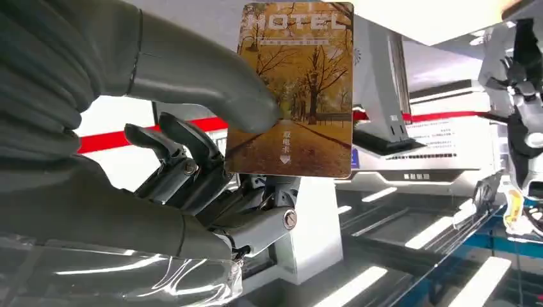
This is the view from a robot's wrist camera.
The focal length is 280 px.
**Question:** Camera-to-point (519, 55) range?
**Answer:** roughly 5 ft

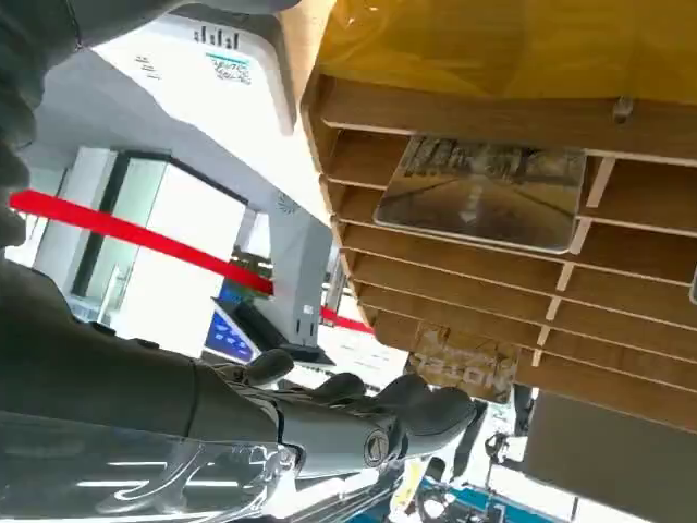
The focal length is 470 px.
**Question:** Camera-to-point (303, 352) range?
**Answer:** roughly 5 ft

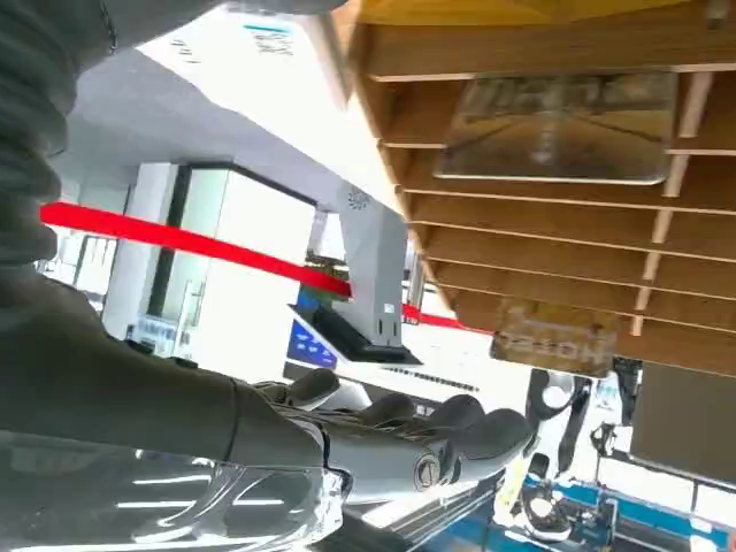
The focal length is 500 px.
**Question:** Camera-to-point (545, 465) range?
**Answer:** roughly 6 ft

